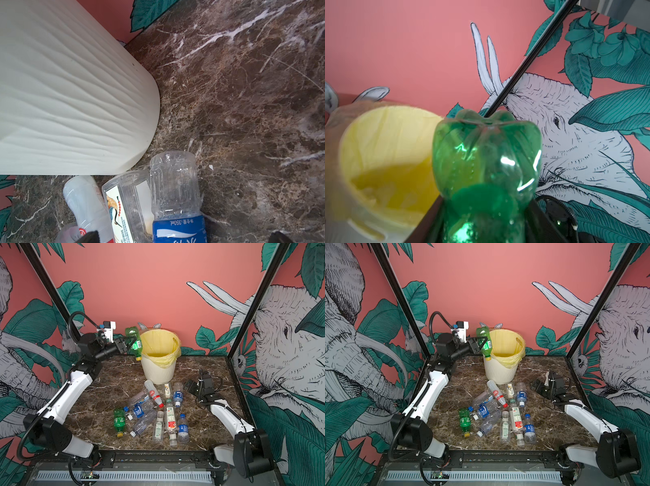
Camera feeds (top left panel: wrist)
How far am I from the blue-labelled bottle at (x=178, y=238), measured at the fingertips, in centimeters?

Approx. 9 centimeters

